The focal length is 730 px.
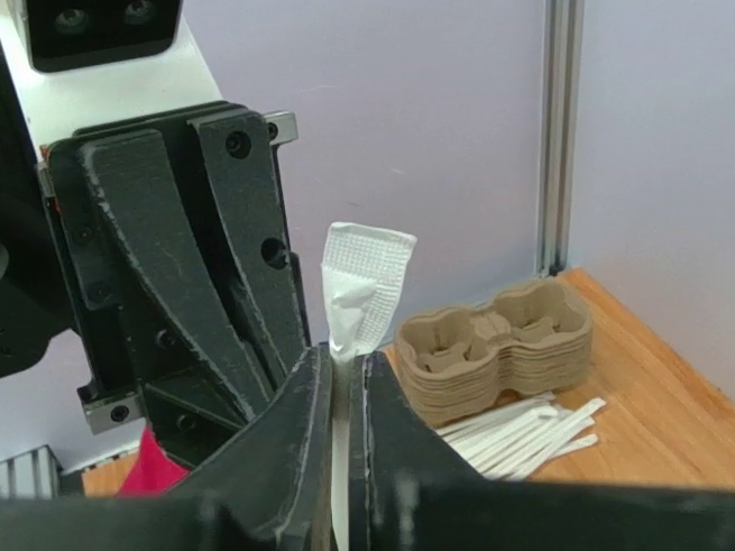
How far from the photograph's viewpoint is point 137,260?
0.628 feet

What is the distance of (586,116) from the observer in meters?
0.888

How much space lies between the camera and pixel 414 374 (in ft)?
2.520

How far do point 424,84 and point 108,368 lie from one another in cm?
69.7

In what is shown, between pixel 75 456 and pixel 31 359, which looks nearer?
pixel 31 359

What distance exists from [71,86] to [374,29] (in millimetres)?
634

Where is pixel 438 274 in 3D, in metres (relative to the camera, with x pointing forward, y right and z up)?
(1.016, 0.097, 0.001)

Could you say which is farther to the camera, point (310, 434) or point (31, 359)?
point (31, 359)

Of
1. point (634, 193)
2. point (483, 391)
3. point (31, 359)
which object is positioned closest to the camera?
point (31, 359)

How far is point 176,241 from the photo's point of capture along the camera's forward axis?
0.648 feet

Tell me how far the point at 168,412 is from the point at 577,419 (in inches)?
27.01

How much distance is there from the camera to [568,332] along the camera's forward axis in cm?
81.0

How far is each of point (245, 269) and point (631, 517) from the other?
17.8 cm

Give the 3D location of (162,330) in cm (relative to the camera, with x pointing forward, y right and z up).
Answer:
(20.3, -5.8, -1.6)

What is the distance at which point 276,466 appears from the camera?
8.5cm

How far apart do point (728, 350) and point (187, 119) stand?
749 millimetres

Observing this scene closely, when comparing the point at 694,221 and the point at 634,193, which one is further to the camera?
the point at 634,193

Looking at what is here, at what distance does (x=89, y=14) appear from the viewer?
0.189 metres

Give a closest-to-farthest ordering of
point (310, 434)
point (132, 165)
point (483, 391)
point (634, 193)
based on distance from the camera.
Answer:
point (310, 434)
point (132, 165)
point (483, 391)
point (634, 193)

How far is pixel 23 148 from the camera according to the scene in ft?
0.834

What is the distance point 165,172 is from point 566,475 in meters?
0.679

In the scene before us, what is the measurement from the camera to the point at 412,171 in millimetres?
913

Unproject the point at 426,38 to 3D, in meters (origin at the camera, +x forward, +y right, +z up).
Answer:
(0.826, 0.067, 0.269)
